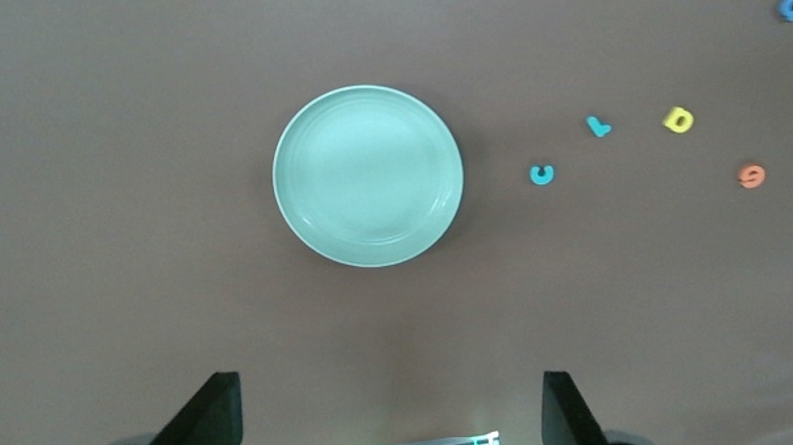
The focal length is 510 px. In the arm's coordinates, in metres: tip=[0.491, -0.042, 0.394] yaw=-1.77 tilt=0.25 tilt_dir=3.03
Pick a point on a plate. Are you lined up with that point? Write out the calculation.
Plate: at (366, 167)
Where the gripper would land: (406, 125)
Error right in the image ~ -0.044 m
Error up in the image ~ -0.045 m
Image right, in the arm's axes = (cos(yaw), sin(yaw)) = (cos(-1.77), sin(-1.77)) = (-0.198, -0.980)
Image up, in the arm's axes = (-sin(yaw), cos(yaw)) = (0.980, -0.198)
Move = error right * image right + error up * image up = -0.044 * (-0.198, -0.980) + (-0.045) * (0.980, -0.198) = (-0.035, 0.052) m
New position = tip + move = (0.491, -0.042) + (-0.035, 0.052) = (0.456, 0.010) m
Length of the move = sqrt((-0.035)**2 + 0.052**2) = 0.063 m
Lined up (within 0.02 m)? 0.063 >= 0.02, so no
